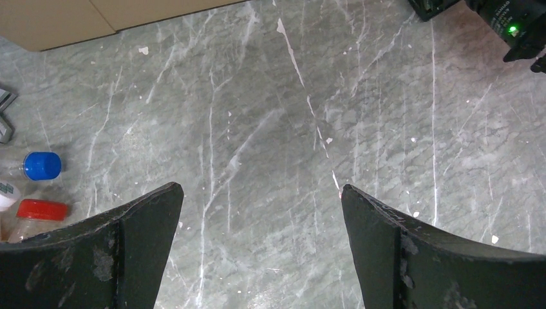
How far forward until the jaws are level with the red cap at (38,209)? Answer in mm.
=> 52mm
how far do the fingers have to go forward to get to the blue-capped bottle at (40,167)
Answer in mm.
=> 87mm
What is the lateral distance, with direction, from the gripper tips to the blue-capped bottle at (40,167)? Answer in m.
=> 0.234m to the left
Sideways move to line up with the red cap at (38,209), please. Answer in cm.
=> 23.3cm to the left
